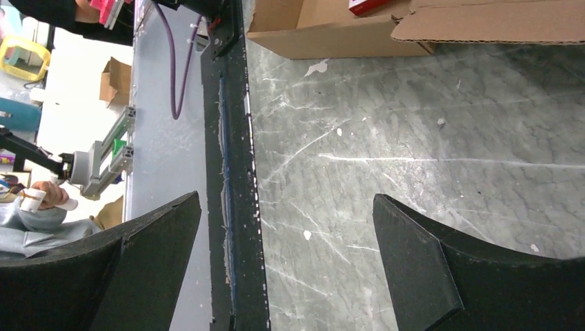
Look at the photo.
Distance between the point at (507, 237) and the point at (22, 312) please
Use cm.
22.0
In this picture, how far from the camera is the point at (244, 83), in cm?
42.7
depth of the point at (507, 237) relative to the point at (22, 312), how much more
Use cm.
12.5
From the point at (314, 103), how far is the point at (190, 261), in cm?
31.5
For this image, determine the depth of the point at (431, 312). Use cm.
8.6
how far away is the point at (190, 261) from the camera in this shot
Use cm.
46.0
